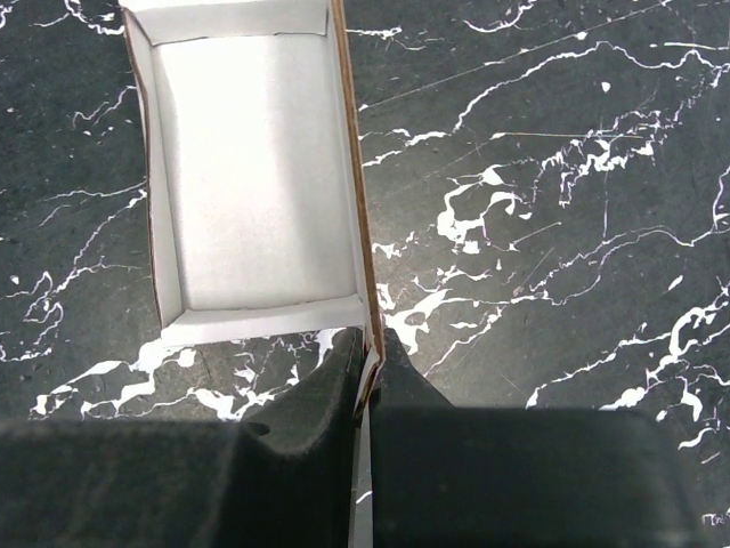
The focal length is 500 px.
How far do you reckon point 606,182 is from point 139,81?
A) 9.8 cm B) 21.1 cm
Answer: B
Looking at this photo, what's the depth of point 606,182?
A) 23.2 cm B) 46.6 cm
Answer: A
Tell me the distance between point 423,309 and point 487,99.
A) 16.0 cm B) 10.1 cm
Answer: B
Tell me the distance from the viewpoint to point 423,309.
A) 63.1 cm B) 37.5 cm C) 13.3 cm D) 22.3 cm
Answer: D
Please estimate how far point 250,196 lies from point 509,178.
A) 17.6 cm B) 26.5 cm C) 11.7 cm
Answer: C
